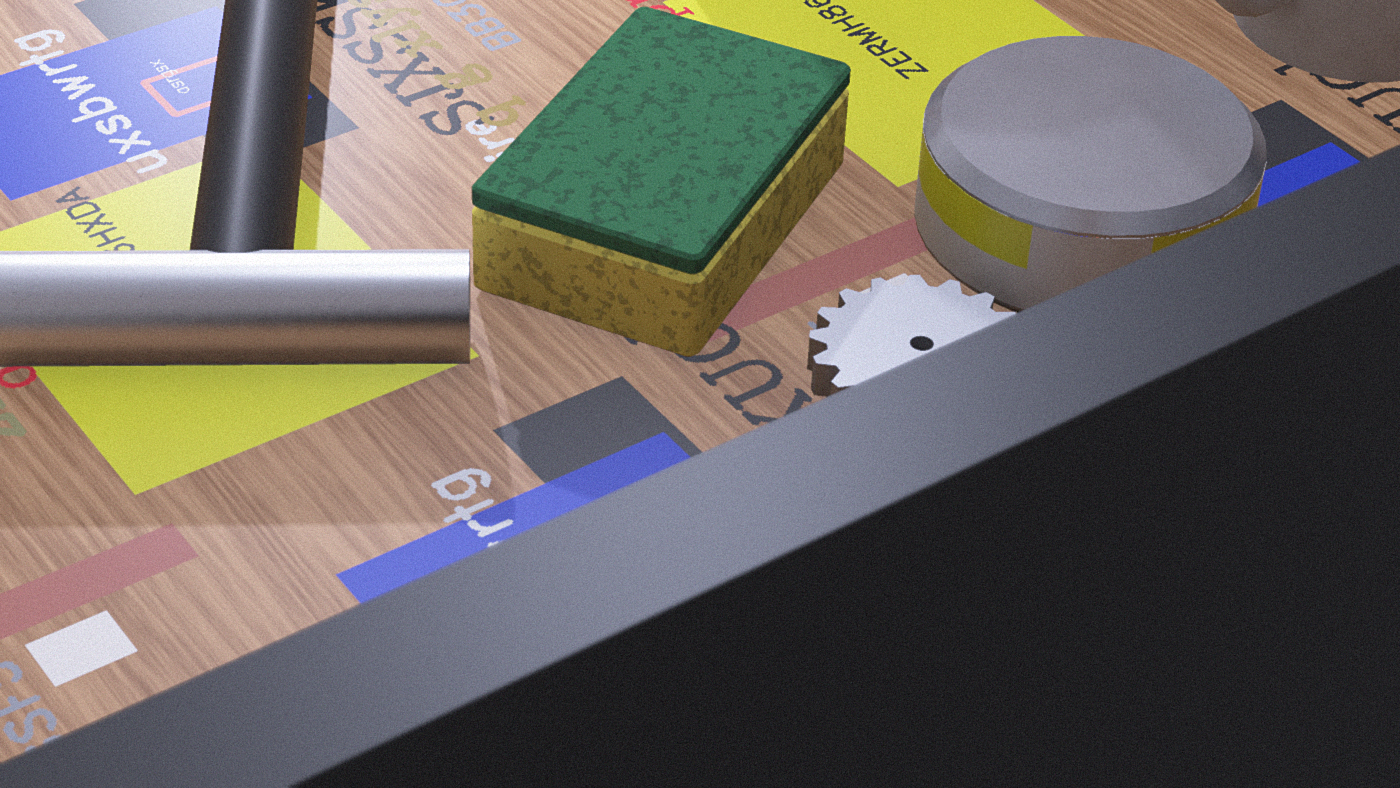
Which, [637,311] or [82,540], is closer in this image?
[82,540]

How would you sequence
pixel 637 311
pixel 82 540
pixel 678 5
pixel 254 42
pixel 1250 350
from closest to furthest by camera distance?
pixel 1250 350 → pixel 82 540 → pixel 637 311 → pixel 254 42 → pixel 678 5

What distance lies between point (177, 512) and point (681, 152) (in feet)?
0.499

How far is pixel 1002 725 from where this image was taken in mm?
381

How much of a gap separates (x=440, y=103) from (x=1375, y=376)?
1.308 ft

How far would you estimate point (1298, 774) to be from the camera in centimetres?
44.7

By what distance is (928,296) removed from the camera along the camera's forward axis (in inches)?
26.45

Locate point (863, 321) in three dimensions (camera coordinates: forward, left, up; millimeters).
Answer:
(663, -39, 17)

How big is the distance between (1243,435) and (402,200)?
0.370m

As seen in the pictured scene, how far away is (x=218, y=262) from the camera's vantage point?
645 mm

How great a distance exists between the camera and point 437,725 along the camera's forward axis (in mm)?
307

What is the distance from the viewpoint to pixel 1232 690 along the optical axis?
1.368ft

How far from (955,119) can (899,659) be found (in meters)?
0.347

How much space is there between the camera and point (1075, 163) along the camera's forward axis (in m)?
0.673

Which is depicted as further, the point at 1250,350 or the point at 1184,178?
the point at 1184,178

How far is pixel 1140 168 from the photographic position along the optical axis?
672 millimetres

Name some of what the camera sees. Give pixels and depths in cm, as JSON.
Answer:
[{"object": "sponge", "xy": [660, 179], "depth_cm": 66.8}]

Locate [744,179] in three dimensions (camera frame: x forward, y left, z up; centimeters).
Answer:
(66.9, -1.1, 5.2)
